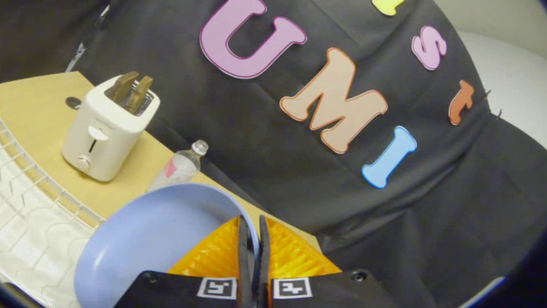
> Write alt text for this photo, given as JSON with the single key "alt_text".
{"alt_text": "Wide-angle view of a gripper by a blue dish, with a toaster, a bottle and a white wire rack nearby and colourful letters on a black cloth."}
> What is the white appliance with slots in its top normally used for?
It is normally used for toasting slices of bread.
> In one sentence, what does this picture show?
A gripper with orange fingers is in front of a light blue dish, with a white toaster and a small clear bottle on a tan surface and colourful letters on a black cloth behind.
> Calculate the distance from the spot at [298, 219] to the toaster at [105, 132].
roughly 79.7 centimetres
